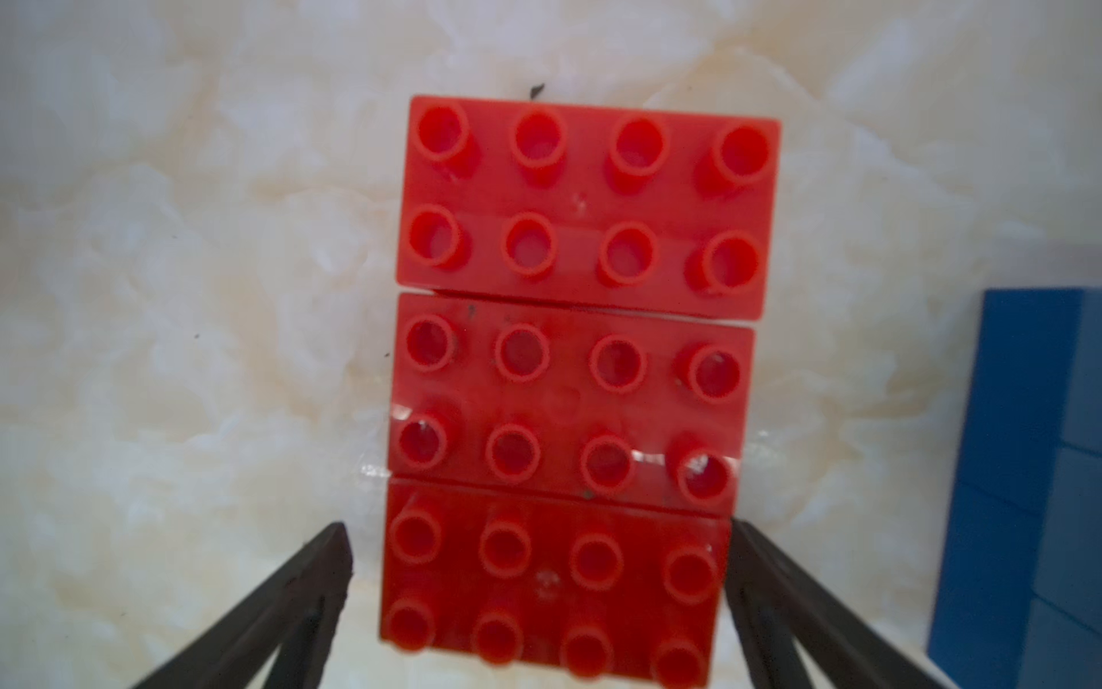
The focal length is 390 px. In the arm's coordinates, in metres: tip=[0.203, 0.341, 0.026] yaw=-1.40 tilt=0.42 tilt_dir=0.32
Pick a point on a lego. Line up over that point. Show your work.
Lego: at (568, 204)
Where the gripper would land: (541, 553)
Gap right in the picture ≈ 0.006 m
Gap up in the picture ≈ 0.072 m
Picture right, in the arm's axes = (cos(yaw), sin(yaw)) = (cos(-1.40), sin(-1.40)) = (0.170, -0.985)
Picture up, in the arm's axes = (-sin(yaw), cos(yaw)) = (0.985, 0.170)
Move = gap right × picture right + gap up × picture up = 0.006 × (0.170, -0.985) + 0.072 × (0.985, 0.170) = (0.072, 0.006) m
Target = tip + move = (0.203, 0.341) + (0.072, 0.006) = (0.275, 0.347) m
Length of the move = √(0.072² + 0.006²) = 0.072 m
Lined up already (within 0.02 m)? 0.072 ≥ 0.02, so no
